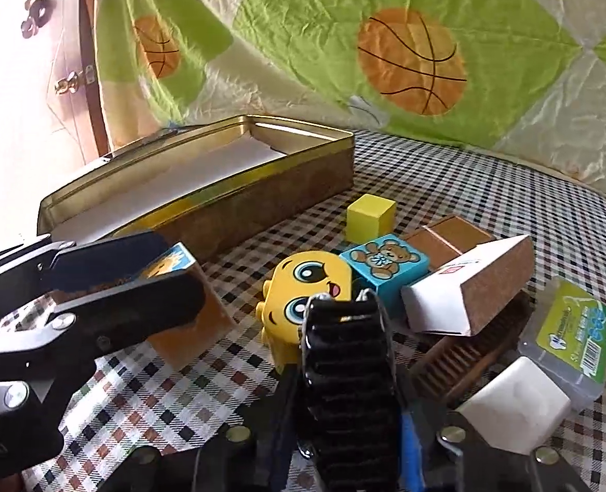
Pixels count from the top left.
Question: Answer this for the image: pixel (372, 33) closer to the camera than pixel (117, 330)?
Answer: no

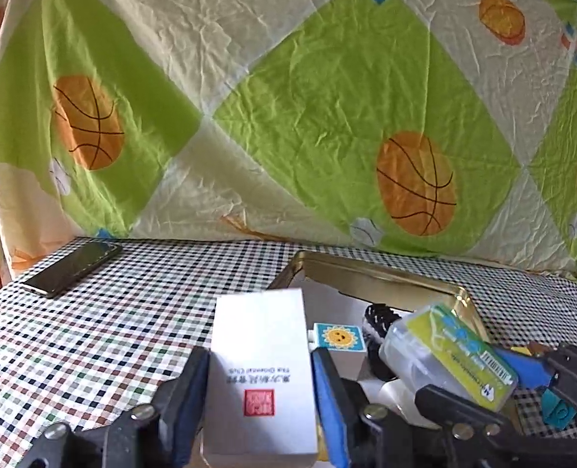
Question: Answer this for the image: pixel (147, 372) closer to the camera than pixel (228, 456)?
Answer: no

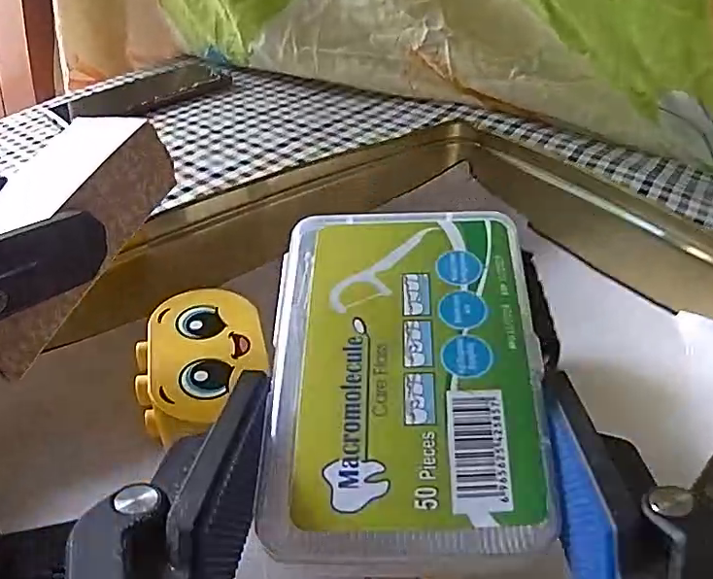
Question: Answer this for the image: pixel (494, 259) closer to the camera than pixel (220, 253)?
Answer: yes

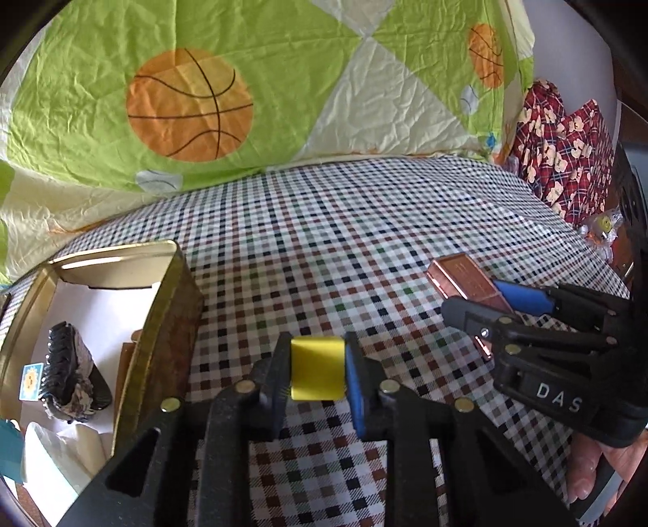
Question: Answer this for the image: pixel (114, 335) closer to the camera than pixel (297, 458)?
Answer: no

